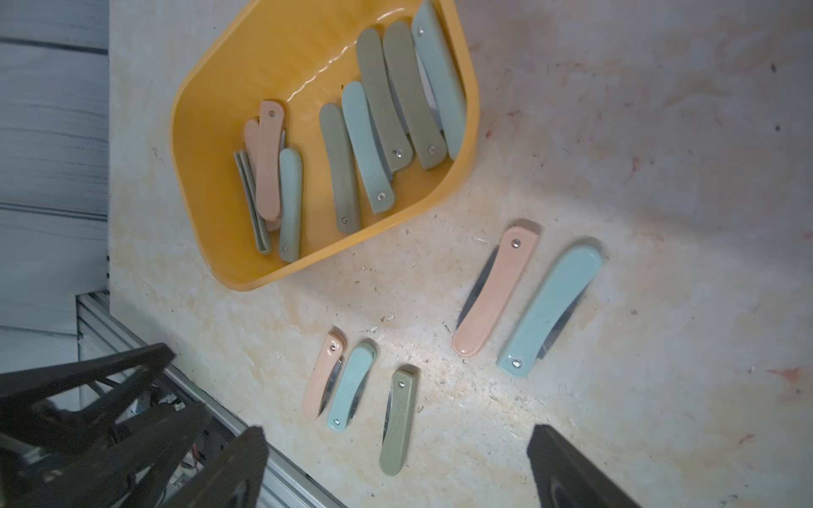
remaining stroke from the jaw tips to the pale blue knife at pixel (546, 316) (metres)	0.096
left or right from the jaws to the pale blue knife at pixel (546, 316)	right
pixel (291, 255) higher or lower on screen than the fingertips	higher
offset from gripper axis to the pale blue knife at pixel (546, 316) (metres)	0.096 right, 0.025 down
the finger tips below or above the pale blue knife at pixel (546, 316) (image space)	below
